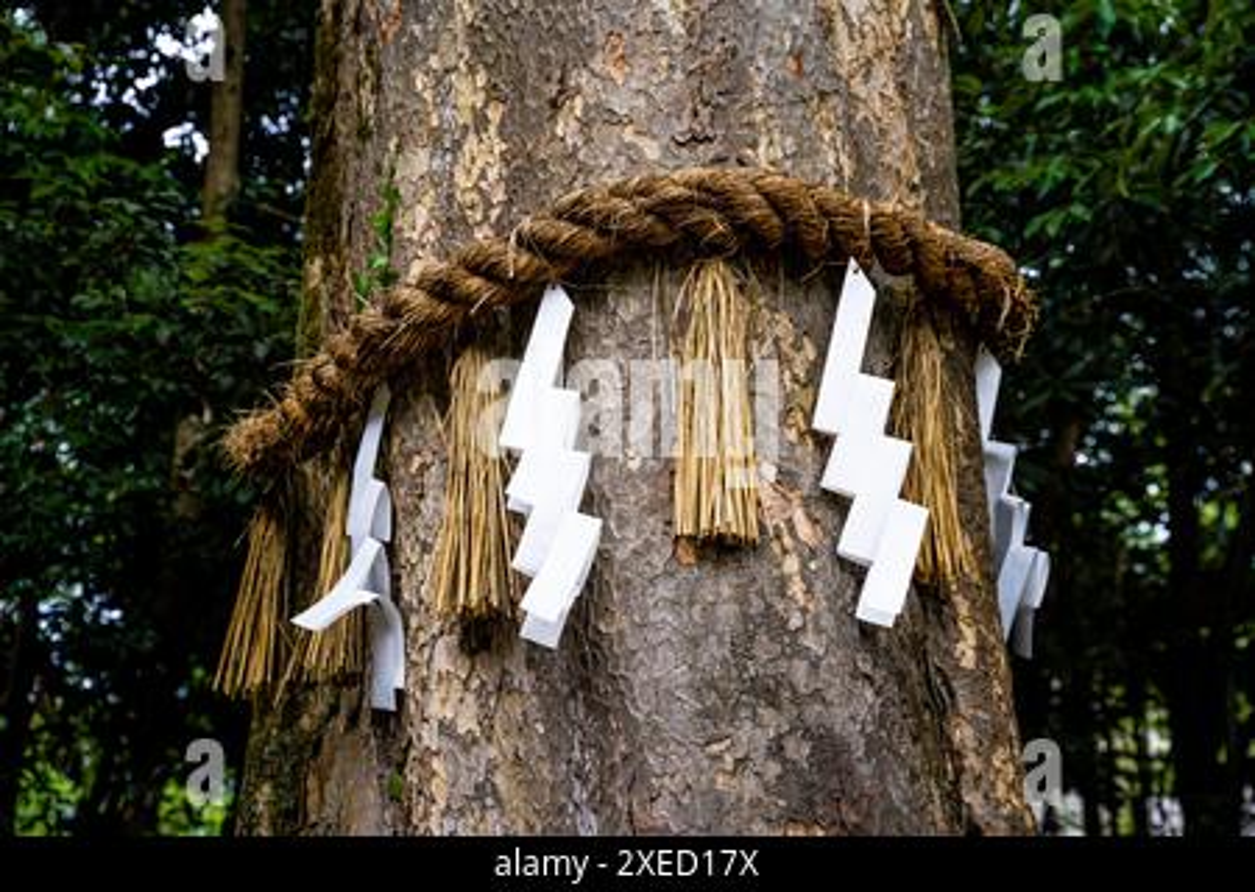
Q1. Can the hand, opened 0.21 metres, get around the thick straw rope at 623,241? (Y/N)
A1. Y.

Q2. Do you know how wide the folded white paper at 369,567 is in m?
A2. 0.12 metres.

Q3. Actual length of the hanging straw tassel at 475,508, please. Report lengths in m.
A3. 0.33 metres.

